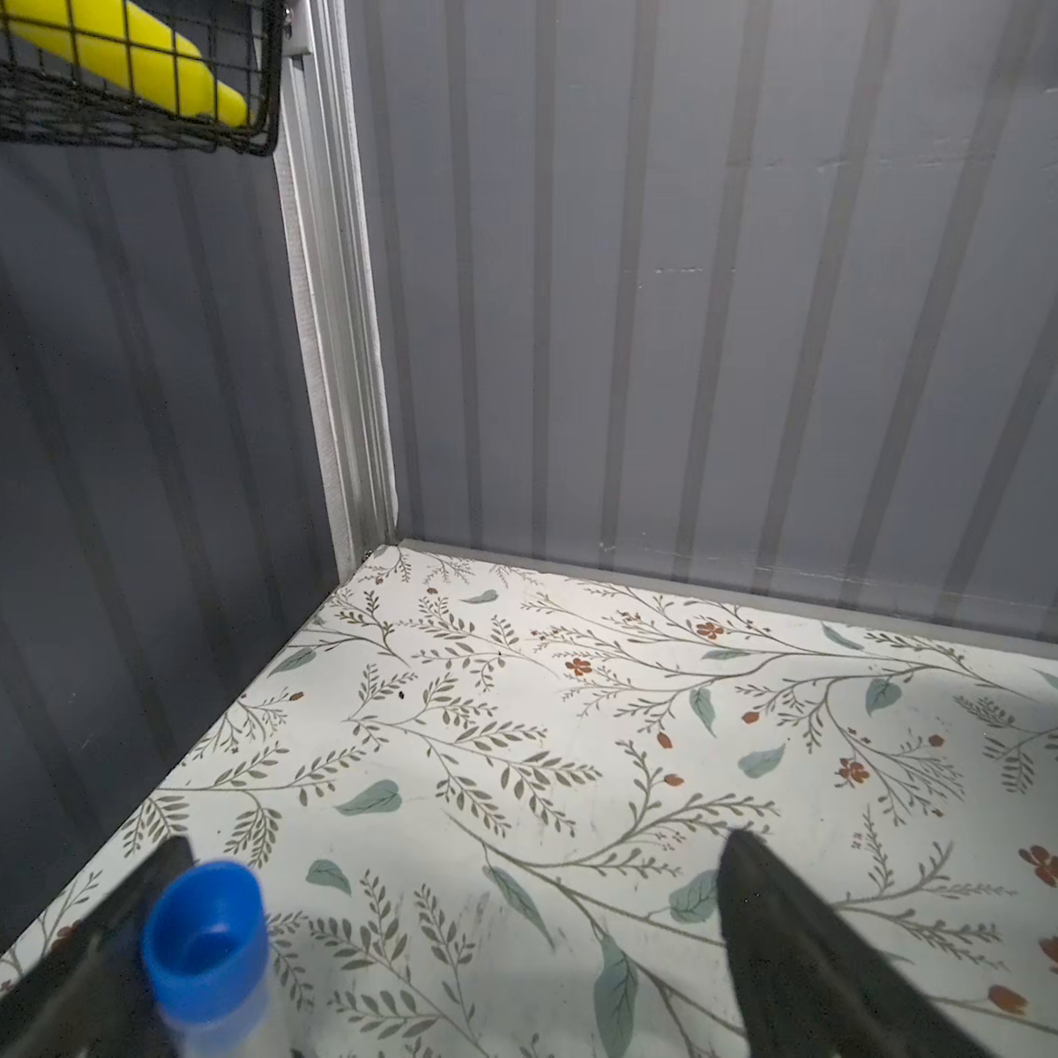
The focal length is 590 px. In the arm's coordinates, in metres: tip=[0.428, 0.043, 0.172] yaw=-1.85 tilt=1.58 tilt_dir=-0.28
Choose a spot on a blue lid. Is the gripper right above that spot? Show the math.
Blue lid: pixel (204, 935)
Spot straight below the gripper: below the picture
Offset right in the picture: about -0.033 m
Offset up in the picture: about -0.013 m, ignoring height (the point only appears above the landing spot because of the viewpoint)
Picture right, in the arm's axes = (cos(yaw), sin(yaw)) = (cos(-1.85), sin(-1.85)) = (-0.276, -0.961)
Picture up, in the arm's axes = (-sin(yaw), cos(yaw)) = (0.961, -0.276)
Move = offset right * picture right + offset up * picture up = -0.033 * (-0.276, -0.961) + (-0.013) * (0.961, -0.276) = (-0.003, 0.035) m
Goal = tip + move = (0.428, 0.043) + (-0.003, 0.035) = (0.425, 0.078) m
Length of the move = sqrt((-0.003)^2 + 0.035^2) = 0.035 m
Lined up (within 0.02 m)? 0.035 >= 0.02, so no
